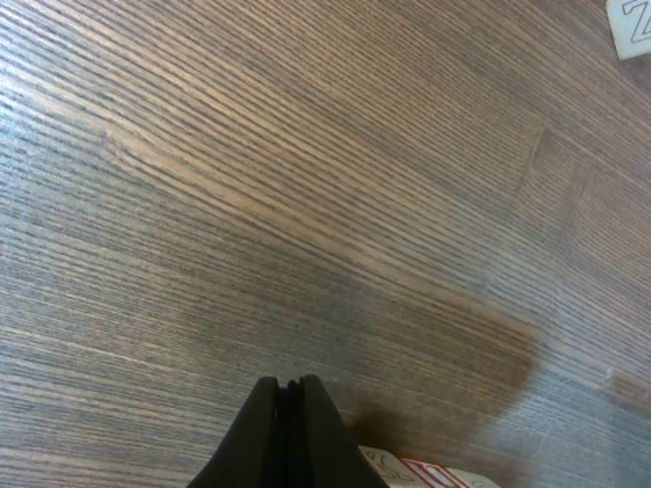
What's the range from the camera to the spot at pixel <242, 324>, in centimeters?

15 centimeters

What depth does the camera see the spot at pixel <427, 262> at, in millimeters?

189 millimeters

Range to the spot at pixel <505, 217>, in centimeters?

21 centimeters

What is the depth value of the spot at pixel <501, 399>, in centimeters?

21 centimeters

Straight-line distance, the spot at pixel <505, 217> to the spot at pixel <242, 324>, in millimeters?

129 millimeters

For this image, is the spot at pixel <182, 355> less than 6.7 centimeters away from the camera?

No

